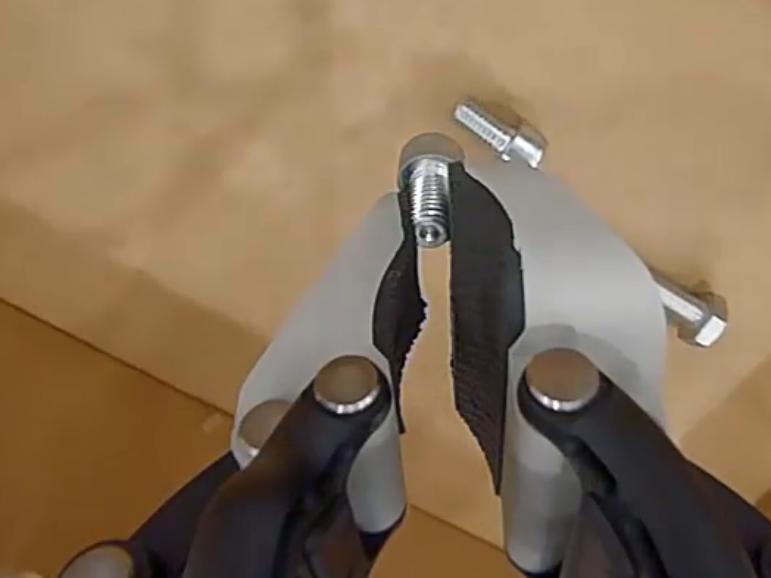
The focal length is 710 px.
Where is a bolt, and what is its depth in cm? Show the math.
Position in the image: (511, 137)
Endpoints: (453, 113), (543, 154)
Size in pixels = sqrt((543 - 453)^2 + (154 - 113)^2) = 99 px
Actual size ≈ 2.2 cm
Distance from the camera = focal length * actual size / size in pixels = 710 * 2.2 / 99 = 15.8 cm
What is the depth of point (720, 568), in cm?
6.7
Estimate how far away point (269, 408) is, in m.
0.088
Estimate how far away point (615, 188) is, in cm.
17.3
